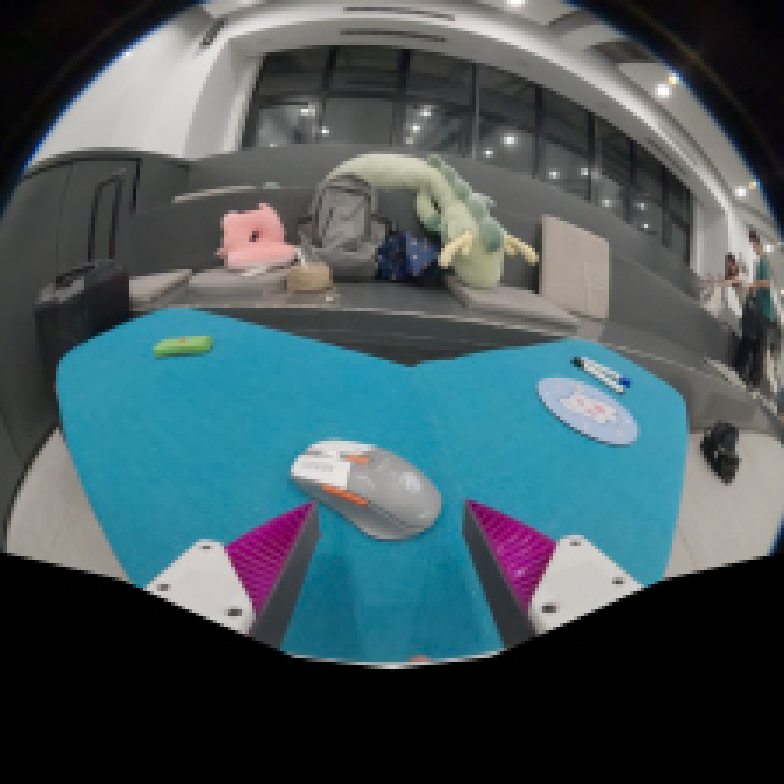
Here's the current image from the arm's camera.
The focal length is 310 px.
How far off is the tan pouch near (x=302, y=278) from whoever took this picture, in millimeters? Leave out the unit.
888
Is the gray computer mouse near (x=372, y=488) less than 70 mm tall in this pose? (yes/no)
yes
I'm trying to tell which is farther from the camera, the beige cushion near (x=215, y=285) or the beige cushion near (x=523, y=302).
beige cushion near (x=523, y=302)
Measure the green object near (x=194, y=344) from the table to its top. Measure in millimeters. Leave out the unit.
23
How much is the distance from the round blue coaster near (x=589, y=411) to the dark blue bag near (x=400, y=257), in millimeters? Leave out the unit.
929
